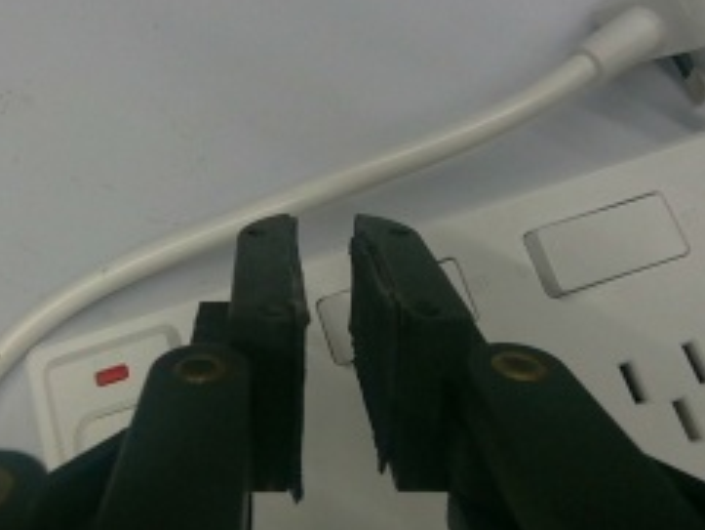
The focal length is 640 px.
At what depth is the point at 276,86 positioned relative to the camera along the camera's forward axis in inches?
6.56

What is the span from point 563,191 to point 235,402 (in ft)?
0.306

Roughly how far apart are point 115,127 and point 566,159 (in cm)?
11.6

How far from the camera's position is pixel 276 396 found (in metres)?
0.078

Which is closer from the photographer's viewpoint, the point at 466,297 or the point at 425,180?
the point at 466,297

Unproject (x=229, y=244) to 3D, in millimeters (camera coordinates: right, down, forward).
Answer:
(-31, -5, 156)

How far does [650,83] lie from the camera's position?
0.168 metres

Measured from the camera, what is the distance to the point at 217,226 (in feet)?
0.472

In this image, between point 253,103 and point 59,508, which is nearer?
point 59,508

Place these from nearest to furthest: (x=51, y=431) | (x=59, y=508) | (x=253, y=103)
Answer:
1. (x=59, y=508)
2. (x=51, y=431)
3. (x=253, y=103)

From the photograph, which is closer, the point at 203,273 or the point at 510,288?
the point at 510,288

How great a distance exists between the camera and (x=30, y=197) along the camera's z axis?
0.520 ft

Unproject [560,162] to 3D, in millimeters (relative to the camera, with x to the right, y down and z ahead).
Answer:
(50, -26, 164)

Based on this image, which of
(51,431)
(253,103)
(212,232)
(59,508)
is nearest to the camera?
(59,508)

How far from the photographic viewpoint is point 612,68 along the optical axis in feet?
0.480

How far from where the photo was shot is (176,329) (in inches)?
5.03

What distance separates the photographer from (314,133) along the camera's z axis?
0.539 ft

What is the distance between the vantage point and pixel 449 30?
171 mm

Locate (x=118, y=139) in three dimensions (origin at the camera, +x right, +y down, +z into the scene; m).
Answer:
(-0.063, -0.034, 0.162)

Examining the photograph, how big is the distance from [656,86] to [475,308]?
8.3 cm

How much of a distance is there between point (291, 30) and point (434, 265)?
0.108 metres

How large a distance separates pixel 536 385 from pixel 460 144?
0.081m
